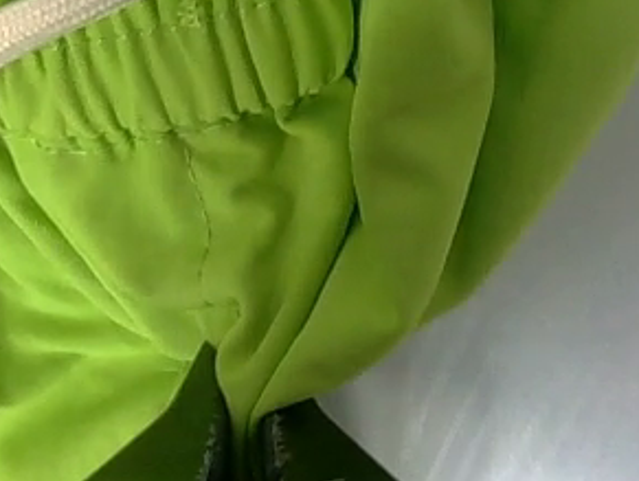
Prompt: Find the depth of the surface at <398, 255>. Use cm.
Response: 11.7 cm

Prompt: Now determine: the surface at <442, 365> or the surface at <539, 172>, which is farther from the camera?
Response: the surface at <442, 365>

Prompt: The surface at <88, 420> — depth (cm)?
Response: 14.7 cm

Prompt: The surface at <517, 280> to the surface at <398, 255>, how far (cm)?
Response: 3.4 cm

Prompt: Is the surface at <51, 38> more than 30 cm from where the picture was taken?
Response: no

